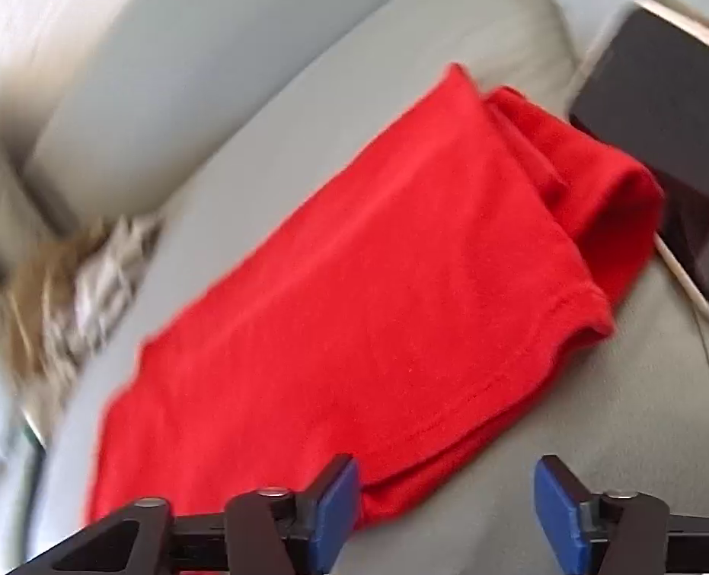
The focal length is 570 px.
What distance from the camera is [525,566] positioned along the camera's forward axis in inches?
6.58

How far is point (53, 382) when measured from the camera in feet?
2.668

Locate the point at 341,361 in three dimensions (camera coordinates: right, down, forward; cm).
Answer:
(-0.6, 3.4, 25.9)

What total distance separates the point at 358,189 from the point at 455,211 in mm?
144

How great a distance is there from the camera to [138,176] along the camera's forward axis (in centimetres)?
85.0

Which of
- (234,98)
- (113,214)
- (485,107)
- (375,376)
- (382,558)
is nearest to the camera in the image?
(382,558)

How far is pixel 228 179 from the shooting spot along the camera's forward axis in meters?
0.625

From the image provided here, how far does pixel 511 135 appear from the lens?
0.846ft

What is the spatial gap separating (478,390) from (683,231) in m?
0.093

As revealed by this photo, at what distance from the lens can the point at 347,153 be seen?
434mm

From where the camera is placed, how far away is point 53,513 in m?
0.549

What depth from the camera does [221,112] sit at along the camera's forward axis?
739 mm

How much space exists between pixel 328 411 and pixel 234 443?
77 mm

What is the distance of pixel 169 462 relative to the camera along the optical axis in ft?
1.136

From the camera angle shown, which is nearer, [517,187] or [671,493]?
[671,493]

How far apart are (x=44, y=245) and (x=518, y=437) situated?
98.9 centimetres

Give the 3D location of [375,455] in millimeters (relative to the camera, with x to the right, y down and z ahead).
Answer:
(7, 65, 213)

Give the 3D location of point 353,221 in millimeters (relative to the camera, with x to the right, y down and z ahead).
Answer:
(-1, -37, 320)

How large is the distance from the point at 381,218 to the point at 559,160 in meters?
0.101

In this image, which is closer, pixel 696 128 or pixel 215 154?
pixel 696 128

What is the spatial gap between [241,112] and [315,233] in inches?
16.15

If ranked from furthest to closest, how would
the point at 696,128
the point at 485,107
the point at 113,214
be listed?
1. the point at 113,214
2. the point at 485,107
3. the point at 696,128

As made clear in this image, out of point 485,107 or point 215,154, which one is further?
point 215,154
